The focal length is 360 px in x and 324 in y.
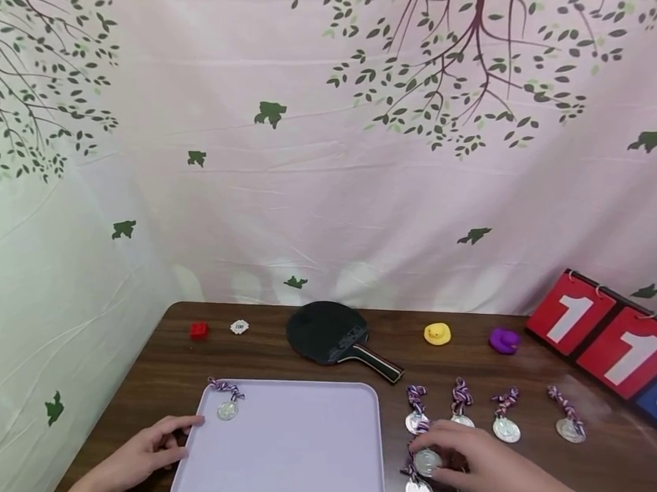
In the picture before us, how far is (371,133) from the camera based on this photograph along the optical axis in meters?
0.523

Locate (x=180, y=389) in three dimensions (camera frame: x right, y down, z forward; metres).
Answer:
(-0.266, 0.286, 0.621)

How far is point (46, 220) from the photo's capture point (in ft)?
1.602

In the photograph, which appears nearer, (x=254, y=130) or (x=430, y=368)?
(x=254, y=130)

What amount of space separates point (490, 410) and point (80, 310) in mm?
687

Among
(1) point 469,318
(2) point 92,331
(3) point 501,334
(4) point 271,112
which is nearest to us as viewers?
(4) point 271,112

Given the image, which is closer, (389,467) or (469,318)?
(389,467)

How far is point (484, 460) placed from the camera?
1.409 ft

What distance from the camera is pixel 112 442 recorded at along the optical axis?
551 mm

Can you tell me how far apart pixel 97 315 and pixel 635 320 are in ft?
2.787

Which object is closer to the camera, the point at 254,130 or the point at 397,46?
the point at 397,46

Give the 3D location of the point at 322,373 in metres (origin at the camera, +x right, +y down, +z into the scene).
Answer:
(-0.012, 0.256, 0.643)

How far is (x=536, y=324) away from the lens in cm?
68.6

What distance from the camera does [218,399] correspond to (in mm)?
602

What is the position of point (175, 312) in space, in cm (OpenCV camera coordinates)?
(-35.7, 17.2, 81.3)

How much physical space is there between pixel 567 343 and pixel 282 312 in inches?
20.56

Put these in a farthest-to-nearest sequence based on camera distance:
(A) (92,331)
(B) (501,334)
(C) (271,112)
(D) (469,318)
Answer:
(D) (469,318), (B) (501,334), (A) (92,331), (C) (271,112)

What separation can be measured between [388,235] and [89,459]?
629 mm

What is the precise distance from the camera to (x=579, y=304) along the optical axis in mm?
621

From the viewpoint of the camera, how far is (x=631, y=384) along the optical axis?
0.576m

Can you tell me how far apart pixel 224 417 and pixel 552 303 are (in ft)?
1.964

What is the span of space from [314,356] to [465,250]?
34.2cm

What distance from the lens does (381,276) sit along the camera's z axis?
2.249 ft
